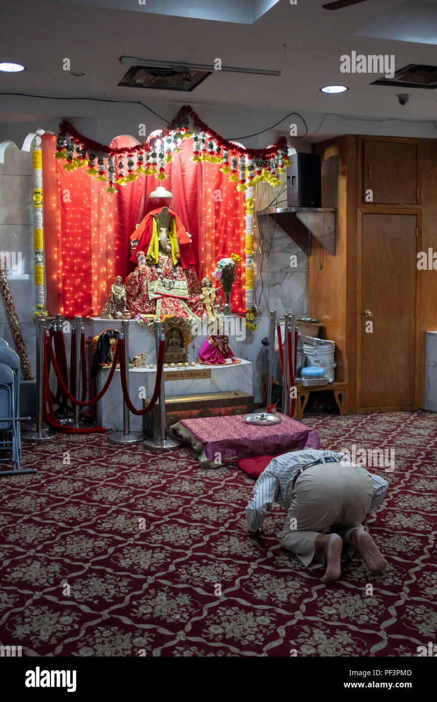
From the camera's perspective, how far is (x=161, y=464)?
6133 mm

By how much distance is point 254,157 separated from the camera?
741 centimetres

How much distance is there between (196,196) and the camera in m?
8.79

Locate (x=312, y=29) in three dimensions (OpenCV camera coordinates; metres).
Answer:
(0.72, -2.47, 4.99)

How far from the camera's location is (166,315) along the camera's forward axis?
319 inches

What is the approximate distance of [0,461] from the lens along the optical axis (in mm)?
6117

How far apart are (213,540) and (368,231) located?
5044mm

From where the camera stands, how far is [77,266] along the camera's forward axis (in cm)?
827

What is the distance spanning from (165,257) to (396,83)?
11.5 feet

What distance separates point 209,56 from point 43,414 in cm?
405

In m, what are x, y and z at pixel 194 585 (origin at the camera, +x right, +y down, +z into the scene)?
(-0.14, 1.36, 3.77)

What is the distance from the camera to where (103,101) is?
6.98 meters

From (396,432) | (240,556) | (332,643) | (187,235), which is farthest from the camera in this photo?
(187,235)

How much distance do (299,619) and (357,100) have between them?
5734 mm

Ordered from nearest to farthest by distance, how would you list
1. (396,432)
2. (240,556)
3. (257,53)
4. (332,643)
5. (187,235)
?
(332,643)
(240,556)
(257,53)
(396,432)
(187,235)

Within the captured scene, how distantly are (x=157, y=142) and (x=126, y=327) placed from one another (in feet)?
6.78

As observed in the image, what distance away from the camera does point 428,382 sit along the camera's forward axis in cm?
853

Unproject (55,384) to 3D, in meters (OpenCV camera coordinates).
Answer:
(-2.09, 0.42, 8.31)

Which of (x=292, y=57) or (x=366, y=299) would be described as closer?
(x=292, y=57)

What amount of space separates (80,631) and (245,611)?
0.86m

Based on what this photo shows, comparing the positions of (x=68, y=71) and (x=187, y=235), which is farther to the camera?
(x=187, y=235)

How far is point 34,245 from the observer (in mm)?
8023
